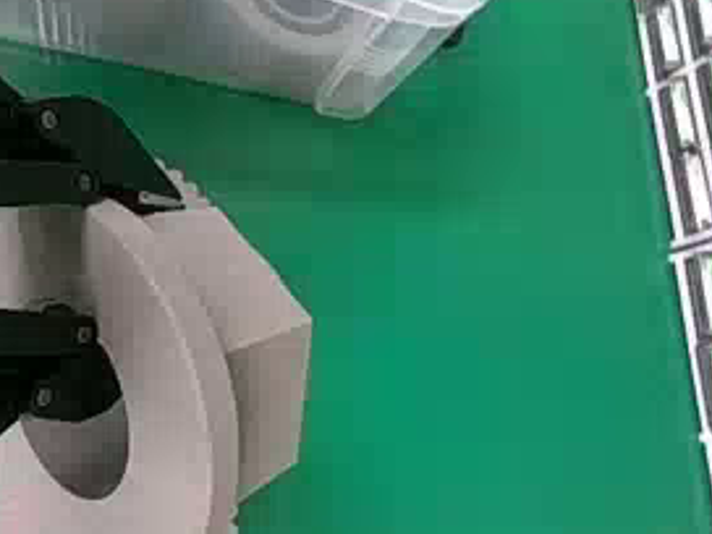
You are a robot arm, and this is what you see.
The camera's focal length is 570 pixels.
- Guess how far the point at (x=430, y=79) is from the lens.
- 44.0 centimeters
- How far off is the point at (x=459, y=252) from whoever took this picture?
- 41.2 centimeters
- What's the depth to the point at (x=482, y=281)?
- 41.5 centimeters
